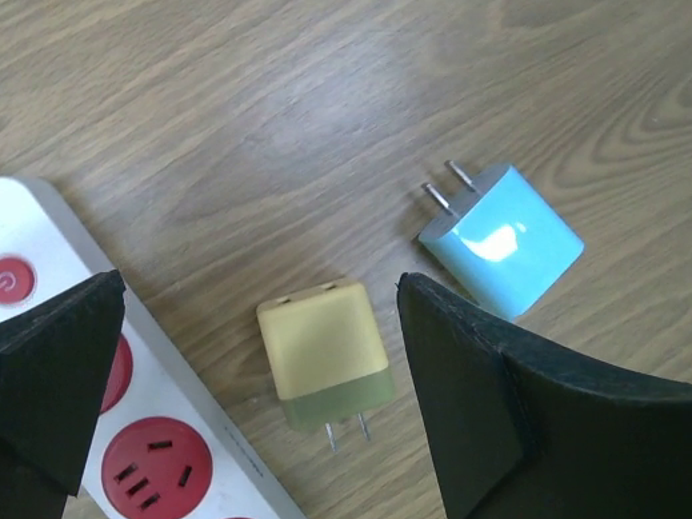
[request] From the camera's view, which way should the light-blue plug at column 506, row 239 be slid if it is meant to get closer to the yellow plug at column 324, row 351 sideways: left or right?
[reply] left
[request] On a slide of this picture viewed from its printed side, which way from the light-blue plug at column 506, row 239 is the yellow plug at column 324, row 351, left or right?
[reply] left
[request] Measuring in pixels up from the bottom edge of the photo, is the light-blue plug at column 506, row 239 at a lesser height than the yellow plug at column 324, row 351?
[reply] no
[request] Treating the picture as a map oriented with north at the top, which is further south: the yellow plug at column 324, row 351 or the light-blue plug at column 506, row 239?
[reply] the yellow plug
